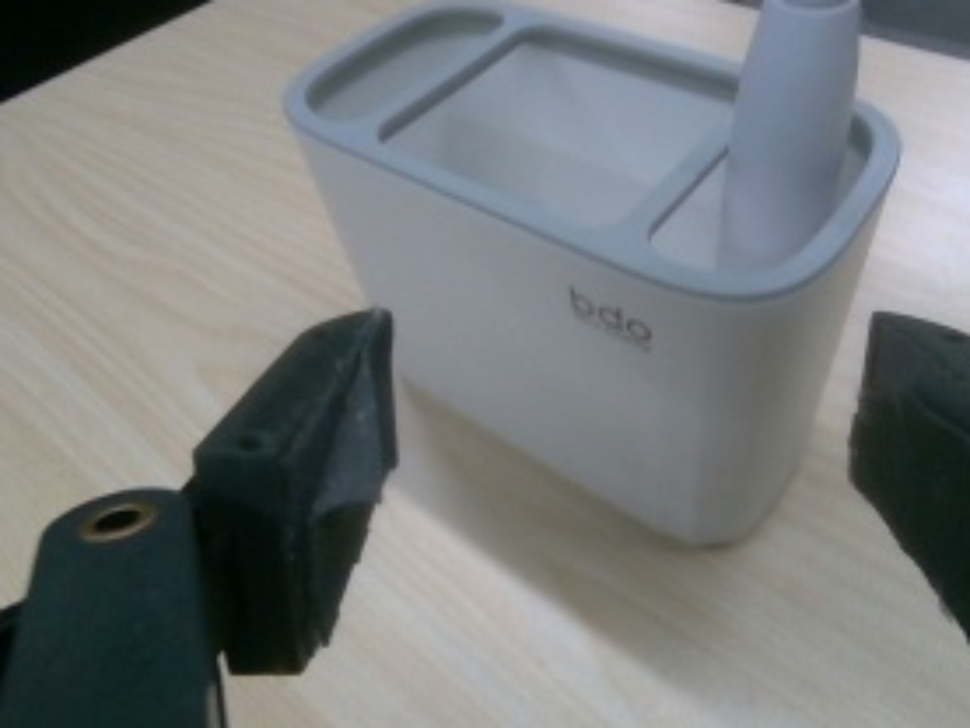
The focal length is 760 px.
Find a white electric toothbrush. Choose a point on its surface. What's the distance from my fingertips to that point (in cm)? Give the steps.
Where the fingertips would meet: at (615, 351), depth: about 11.2 cm
White electric toothbrush: at (796, 89), depth: about 14.3 cm
Forward = object depth - fingertip depth = 14.3 - 11.2 = 3.1 cm
Right of the fingertips: about 3.7 cm
Down from the fingertips: about -4.8 cm
Straight-line distance = sqrt(forward^2 + right^2 + down^2) = sqrt(3.1^2 + 3.7^2 + (-4.8)^2) = 6.8 cm
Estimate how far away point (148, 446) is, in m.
0.266
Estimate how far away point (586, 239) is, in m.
0.153
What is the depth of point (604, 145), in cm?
23.7
